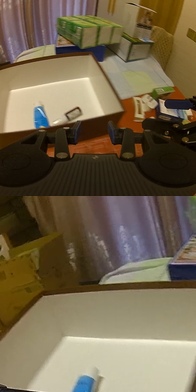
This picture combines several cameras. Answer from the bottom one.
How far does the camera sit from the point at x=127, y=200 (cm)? Approx. 160.4 cm
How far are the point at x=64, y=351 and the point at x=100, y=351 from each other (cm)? Approx. 8.5 cm
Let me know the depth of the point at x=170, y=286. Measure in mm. Approx. 410 mm
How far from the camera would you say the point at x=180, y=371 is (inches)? Approx. 15.4 in
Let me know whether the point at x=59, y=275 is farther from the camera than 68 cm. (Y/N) Y
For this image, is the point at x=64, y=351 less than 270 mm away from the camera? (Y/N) N
